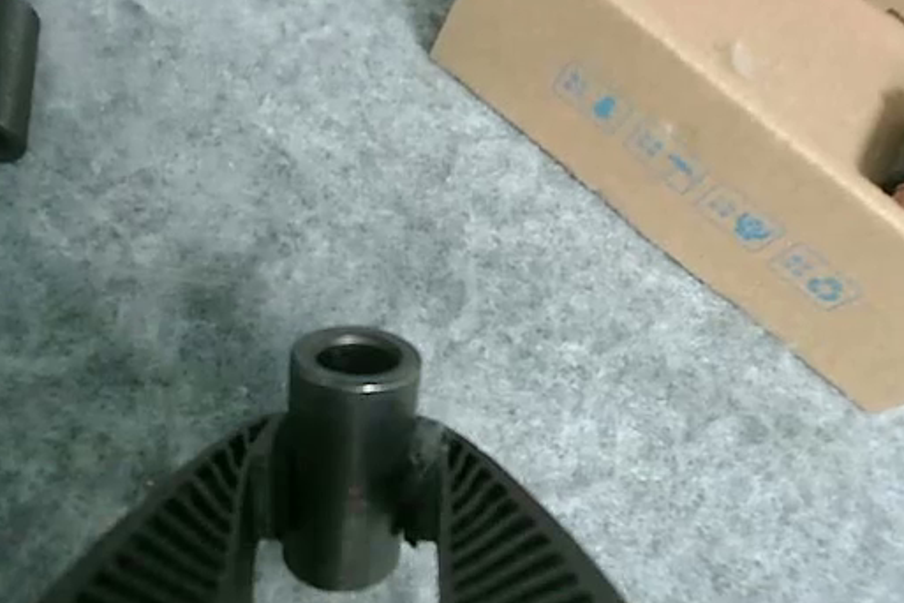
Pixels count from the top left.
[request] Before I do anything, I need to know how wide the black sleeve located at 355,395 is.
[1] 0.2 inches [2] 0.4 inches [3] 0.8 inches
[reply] [3]
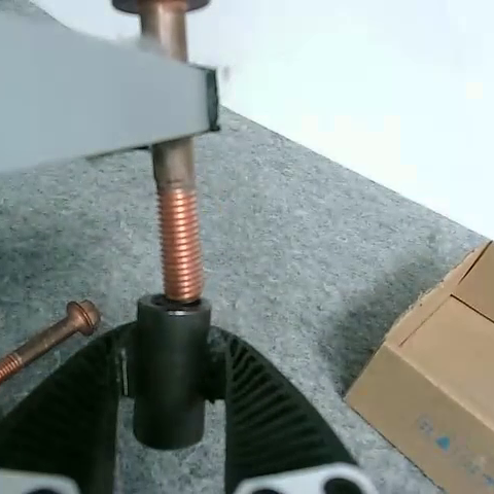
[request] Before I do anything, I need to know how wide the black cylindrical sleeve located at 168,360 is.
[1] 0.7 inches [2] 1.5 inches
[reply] [1]
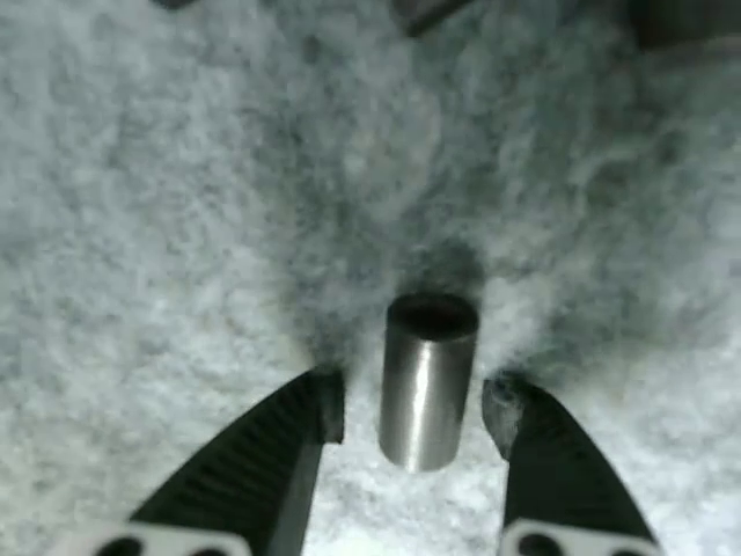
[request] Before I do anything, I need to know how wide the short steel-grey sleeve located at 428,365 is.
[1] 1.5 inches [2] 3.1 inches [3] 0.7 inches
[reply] [3]
